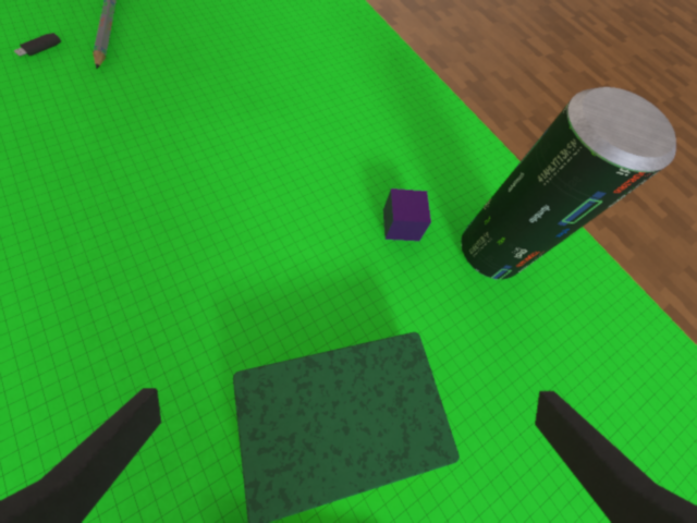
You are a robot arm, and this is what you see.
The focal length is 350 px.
offset fingertips→the point at (502,231), gripper frame, all three axes
(in millimeters) Roughly is fine. Use signs: + is right and up and forward.
[99, 27, 144]

What two moves in the plane perpendicular to the gripper's axis would put the TCP in line with the sponge at pixel (338,425) (millimeters)? Roughly is fine. Positive means right and up.
[-6, -67]

Distance from the jaw tips to the can along the approach axis (millimeters)? Roughly is fine.
98

Determine, in the wrist camera frame, whether the TCP must shift up or down to point straight at the block at pixel (406,215).
up

Straight-line distance, gripper fingertips to the plug (millimeters)? Roughly is fine.
422

Between the pencil and the point at (309,220), which lies closer to the gripper fingers?
point at (309,220)

